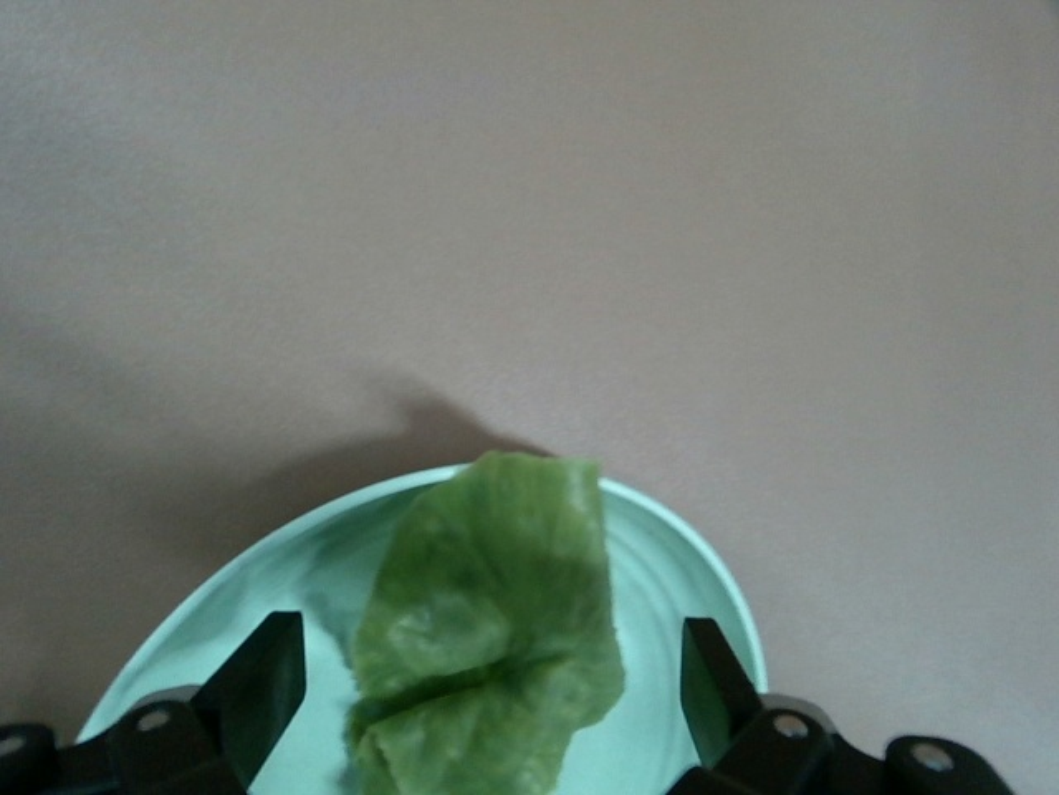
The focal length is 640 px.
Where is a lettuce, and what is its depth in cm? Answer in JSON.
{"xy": [483, 653], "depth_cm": 16.6}
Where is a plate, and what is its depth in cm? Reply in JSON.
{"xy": [315, 567], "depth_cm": 16.1}
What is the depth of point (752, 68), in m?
0.208
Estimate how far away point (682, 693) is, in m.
0.148
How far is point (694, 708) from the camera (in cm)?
13.7
